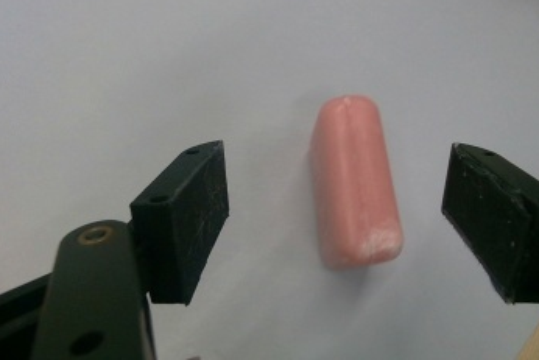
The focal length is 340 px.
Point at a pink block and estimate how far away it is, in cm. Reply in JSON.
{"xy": [362, 239], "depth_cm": 13.7}
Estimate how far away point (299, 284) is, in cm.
17.8
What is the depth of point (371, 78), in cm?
22.6
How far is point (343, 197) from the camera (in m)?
0.143
